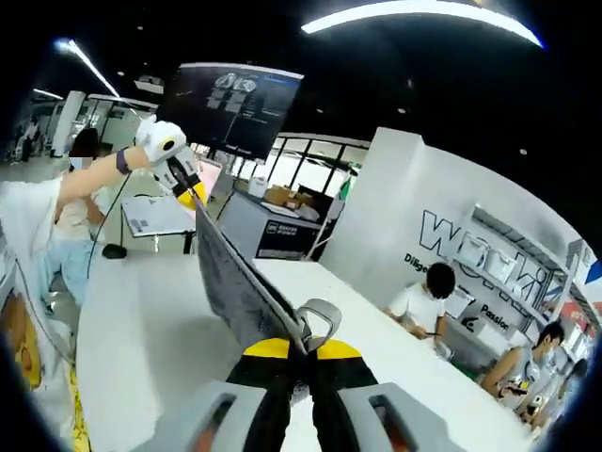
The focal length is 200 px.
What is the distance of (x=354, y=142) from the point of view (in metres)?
3.733

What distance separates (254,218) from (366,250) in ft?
5.429

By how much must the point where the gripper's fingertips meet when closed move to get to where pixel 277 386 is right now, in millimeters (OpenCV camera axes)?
(-21, 1, -66)

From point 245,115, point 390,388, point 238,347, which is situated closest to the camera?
point 390,388

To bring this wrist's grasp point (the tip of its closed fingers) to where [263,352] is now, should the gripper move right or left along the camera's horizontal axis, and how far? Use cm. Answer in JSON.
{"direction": "left", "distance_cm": 3.0}

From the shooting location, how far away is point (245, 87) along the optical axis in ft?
1.651

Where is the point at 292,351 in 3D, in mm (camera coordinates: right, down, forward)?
(-6, 57, 92)

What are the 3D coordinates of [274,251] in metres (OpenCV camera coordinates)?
(-0.395, 0.134, 2.693)

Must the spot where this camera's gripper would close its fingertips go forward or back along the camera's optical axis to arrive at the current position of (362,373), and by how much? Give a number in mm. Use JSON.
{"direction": "back", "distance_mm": 59}

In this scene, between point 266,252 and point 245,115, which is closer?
point 245,115

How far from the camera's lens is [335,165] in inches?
160.17

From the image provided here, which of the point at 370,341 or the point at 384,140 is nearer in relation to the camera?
the point at 370,341

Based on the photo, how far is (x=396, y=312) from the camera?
124.8 centimetres

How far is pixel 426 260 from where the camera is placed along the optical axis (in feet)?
7.834

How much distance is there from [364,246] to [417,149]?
1705mm

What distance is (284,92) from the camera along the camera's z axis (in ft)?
1.657

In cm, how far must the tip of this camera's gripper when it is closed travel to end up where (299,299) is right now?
66.7

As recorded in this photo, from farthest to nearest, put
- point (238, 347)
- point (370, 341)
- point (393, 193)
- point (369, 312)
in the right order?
point (393, 193)
point (369, 312)
point (370, 341)
point (238, 347)

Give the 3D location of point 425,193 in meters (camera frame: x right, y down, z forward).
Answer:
(1.747, -0.694, 2.376)

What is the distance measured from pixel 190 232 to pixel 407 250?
2692mm

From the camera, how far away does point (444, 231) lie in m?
2.246

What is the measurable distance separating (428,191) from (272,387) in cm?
301.3

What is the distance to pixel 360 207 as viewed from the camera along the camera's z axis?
2.869 metres

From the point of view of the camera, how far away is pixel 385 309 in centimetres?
132.3

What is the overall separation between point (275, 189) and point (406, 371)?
2.971m

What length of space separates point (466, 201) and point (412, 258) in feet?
3.864

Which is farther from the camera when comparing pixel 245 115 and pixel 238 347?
pixel 245 115
